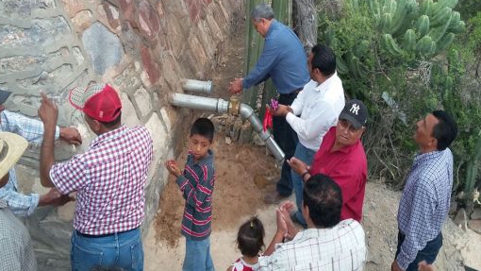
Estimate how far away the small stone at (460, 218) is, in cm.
502.0
